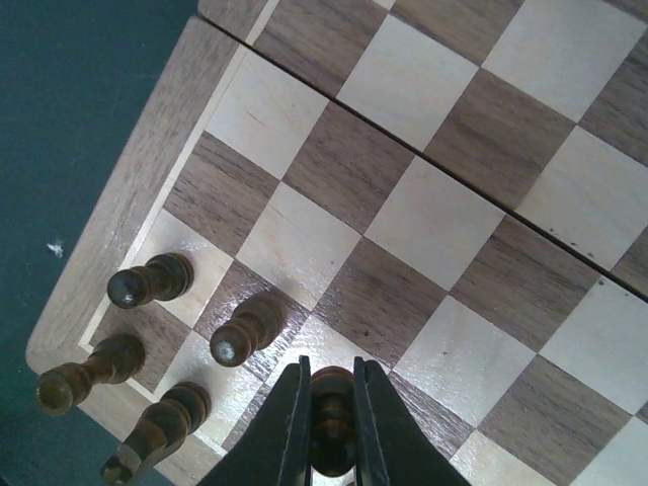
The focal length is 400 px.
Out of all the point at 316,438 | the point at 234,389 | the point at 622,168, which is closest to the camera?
the point at 316,438

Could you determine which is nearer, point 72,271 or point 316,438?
point 316,438

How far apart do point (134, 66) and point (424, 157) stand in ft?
0.40

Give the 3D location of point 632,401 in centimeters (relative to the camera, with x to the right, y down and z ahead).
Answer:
(8.8, 4.4, 11.1)

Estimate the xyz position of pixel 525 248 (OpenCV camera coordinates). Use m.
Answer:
(0.059, 0.001, 0.113)

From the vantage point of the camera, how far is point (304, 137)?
12.2 cm

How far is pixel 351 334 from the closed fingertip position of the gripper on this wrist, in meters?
0.03

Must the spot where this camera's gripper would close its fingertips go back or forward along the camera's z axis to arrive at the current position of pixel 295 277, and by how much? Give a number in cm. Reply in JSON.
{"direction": "forward", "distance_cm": 3.1}

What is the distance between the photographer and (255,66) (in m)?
0.12

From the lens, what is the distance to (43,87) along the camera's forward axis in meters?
0.17

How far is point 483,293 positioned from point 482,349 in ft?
0.06

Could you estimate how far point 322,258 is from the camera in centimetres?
12.5

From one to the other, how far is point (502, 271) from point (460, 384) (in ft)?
0.12

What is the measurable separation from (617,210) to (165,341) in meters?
0.15

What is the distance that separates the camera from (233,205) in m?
0.13

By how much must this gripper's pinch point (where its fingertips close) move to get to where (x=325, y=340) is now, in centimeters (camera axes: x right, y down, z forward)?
(-0.1, -0.2, 3.2)

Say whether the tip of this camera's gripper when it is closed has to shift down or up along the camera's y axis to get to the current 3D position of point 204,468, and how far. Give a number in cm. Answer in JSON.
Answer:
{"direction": "down", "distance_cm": 4.7}

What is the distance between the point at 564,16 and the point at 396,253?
79mm

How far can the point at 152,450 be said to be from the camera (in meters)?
0.11

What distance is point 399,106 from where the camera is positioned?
116 millimetres

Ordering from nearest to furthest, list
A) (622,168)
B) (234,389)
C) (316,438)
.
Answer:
(316,438) < (622,168) < (234,389)

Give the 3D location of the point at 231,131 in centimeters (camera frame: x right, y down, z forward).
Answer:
(-2.8, -3.6, 12.6)

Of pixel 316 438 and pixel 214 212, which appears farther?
pixel 214 212

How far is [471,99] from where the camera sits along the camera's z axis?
112mm

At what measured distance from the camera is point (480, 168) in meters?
0.11
